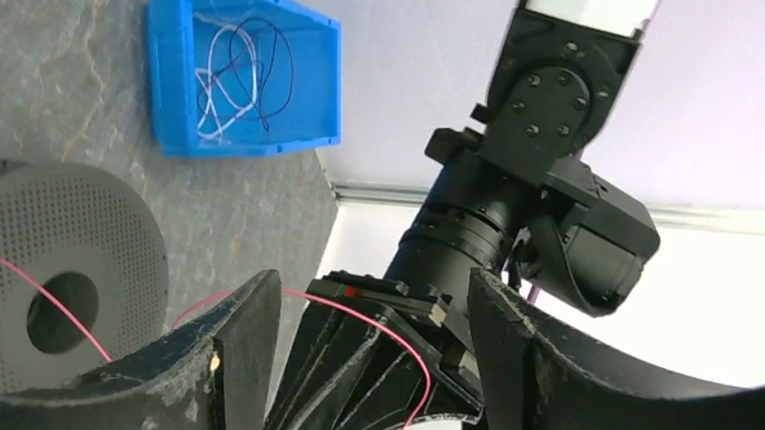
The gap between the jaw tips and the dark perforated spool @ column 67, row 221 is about 11 in.
